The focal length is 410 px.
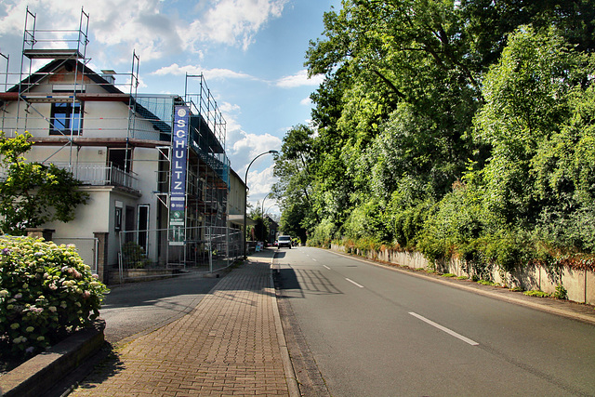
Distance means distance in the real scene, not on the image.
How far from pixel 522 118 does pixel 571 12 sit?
9681 millimetres

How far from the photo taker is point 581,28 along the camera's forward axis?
17.6 meters

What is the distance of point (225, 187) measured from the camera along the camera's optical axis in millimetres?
31734

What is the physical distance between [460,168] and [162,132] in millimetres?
15804

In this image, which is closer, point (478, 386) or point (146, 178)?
point (478, 386)

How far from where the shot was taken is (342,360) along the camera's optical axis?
555cm

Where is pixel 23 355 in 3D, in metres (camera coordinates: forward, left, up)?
(4.50, 3.03, -1.74)

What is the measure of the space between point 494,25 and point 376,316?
1822 cm

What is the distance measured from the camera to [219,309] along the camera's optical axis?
29.4 feet

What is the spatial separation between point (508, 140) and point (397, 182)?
1140cm

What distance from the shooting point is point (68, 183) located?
16.4 meters

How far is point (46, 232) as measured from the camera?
12.9 meters

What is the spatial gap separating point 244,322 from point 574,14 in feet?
65.5

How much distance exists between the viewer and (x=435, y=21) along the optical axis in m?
19.0

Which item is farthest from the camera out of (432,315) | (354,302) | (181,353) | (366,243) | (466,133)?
(366,243)

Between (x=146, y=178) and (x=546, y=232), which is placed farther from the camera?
(x=146, y=178)

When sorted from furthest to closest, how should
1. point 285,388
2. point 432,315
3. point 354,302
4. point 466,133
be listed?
point 466,133 > point 354,302 > point 432,315 > point 285,388

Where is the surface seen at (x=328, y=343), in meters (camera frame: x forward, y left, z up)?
(6.44, -0.49, -2.30)

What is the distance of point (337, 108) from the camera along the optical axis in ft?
118

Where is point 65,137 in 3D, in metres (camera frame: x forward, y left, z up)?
(19.66, 11.22, 2.97)

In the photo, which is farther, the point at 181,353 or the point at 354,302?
the point at 354,302

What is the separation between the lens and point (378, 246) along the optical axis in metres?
27.3

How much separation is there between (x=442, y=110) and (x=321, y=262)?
36.2 ft
